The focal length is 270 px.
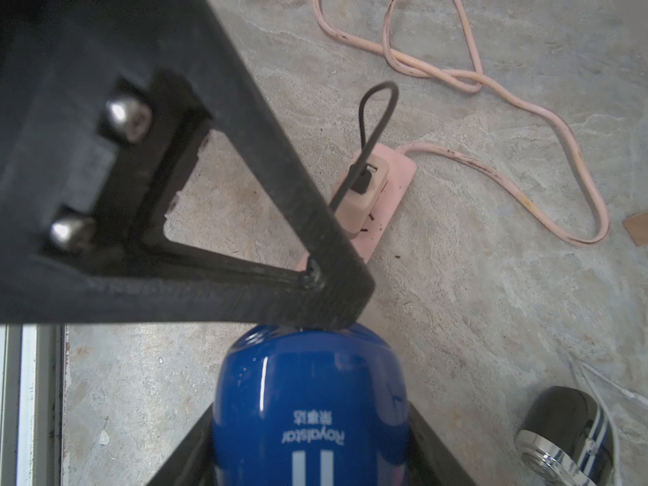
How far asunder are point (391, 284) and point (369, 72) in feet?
0.732

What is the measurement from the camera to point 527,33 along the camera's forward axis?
0.392m

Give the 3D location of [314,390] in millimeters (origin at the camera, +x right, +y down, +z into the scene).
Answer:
(-3, 34, 66)

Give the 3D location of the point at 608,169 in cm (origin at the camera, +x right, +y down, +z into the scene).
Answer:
(33.0, -7.9, 34.3)

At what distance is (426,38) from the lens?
351 millimetres

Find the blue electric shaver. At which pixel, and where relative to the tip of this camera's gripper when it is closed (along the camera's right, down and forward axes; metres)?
(310, 404), offset (0.001, -0.019, -0.028)

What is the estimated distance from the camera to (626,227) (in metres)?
0.317

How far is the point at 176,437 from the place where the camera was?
17.8 cm

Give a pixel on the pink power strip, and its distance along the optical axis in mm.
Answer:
(397, 175), 258 mm

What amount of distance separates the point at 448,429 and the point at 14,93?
0.922 ft

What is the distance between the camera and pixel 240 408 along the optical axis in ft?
0.218

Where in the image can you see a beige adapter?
(357,211)

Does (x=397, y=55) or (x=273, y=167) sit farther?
(x=397, y=55)

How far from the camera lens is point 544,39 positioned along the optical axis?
395mm

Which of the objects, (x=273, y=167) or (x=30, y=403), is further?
(x=30, y=403)

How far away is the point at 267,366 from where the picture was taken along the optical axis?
0.068m

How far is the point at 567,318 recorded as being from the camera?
0.270m

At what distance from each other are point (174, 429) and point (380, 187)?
0.216 meters

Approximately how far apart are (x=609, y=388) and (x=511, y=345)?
9.8 centimetres

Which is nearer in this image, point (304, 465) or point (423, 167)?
point (304, 465)
